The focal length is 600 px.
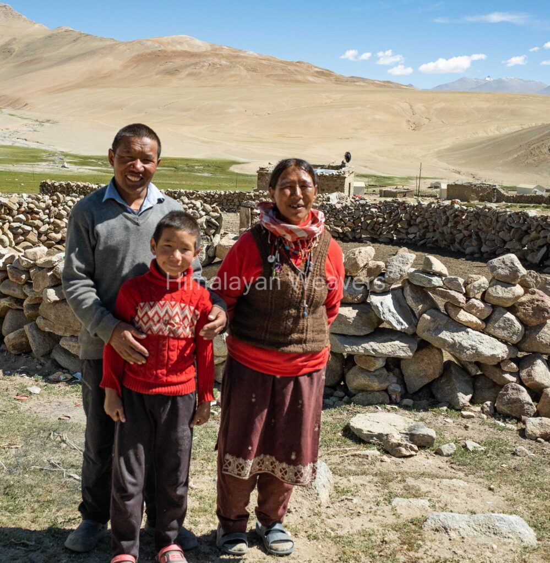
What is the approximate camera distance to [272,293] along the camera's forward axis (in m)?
2.85

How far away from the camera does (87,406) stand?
115 inches

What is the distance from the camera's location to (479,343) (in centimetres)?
479

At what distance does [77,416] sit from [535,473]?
3241 millimetres

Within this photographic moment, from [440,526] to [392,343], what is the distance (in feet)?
6.03

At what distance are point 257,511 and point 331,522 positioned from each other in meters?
0.47

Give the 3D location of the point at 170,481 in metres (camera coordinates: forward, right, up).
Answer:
(2.78, -0.48, -0.93)

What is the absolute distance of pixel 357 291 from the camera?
16.7 ft

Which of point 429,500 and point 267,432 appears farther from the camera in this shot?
point 429,500

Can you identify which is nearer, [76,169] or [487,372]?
[487,372]

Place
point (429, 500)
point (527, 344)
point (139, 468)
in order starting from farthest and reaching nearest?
point (527, 344) → point (429, 500) → point (139, 468)

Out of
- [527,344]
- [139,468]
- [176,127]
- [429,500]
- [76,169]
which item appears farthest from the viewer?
[176,127]

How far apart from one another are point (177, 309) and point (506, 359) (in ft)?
10.5

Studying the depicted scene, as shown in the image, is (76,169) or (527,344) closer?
(527,344)

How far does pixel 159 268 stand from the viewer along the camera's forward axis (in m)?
2.69

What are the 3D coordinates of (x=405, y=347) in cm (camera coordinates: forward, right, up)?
(488, 106, -53)

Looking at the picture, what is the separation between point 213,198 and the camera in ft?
64.4

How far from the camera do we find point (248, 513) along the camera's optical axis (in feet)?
10.1

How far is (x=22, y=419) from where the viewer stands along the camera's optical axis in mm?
4395

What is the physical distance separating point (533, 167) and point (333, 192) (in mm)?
27002

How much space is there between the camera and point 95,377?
2.85m

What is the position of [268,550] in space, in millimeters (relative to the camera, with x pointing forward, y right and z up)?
(3037, -31, -1357)

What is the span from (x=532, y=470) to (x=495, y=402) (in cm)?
94
